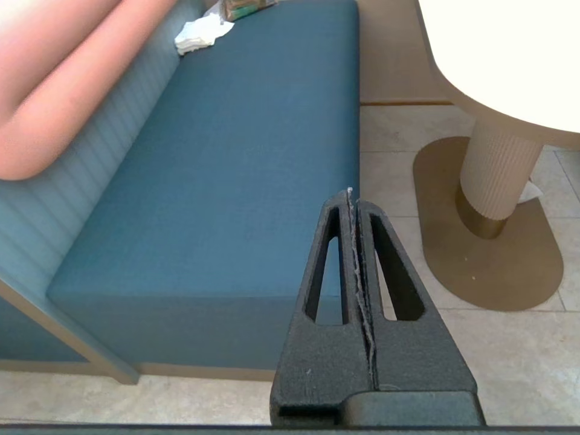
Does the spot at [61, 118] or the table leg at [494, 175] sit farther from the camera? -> The table leg at [494, 175], I'd say.
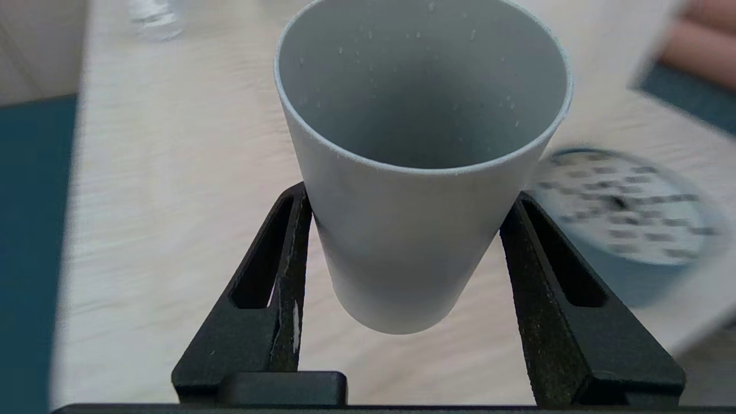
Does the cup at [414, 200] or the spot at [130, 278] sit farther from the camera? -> The spot at [130, 278], I'd say.
